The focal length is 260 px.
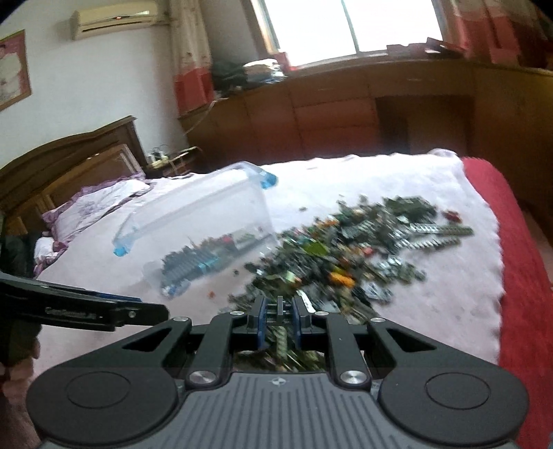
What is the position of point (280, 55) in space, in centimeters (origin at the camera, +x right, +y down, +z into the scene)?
(0.8, -151.4, 168.4)

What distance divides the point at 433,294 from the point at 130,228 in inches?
20.52

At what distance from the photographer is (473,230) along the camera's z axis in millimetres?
342

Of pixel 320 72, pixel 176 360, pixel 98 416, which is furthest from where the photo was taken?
pixel 320 72

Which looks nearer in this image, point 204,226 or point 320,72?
point 204,226

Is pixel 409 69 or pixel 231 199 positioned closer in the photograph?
pixel 231 199

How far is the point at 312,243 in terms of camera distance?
1.325 ft

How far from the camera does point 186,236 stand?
15.61 inches

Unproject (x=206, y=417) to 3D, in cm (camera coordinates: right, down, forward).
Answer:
(-1.5, 3.5, 4.1)

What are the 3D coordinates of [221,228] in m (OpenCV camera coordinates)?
(-0.095, -0.022, 0.413)

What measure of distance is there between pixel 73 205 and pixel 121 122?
0.783 m

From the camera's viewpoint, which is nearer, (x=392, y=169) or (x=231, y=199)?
(x=231, y=199)

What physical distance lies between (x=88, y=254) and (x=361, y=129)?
152.3cm

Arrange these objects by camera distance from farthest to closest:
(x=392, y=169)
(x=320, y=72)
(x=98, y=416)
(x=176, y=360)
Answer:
1. (x=320, y=72)
2. (x=392, y=169)
3. (x=176, y=360)
4. (x=98, y=416)

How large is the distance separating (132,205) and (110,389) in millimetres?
1343

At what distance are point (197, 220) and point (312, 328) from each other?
12.99 inches

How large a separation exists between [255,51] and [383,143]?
4.448 ft

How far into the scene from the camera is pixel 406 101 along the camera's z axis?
1.202 meters

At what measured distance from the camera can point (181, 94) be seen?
191.2 cm

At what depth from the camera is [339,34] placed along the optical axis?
1457 mm

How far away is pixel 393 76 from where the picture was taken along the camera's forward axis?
108.8 centimetres

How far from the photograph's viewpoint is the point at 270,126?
1.670 m

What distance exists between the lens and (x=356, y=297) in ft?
1.004
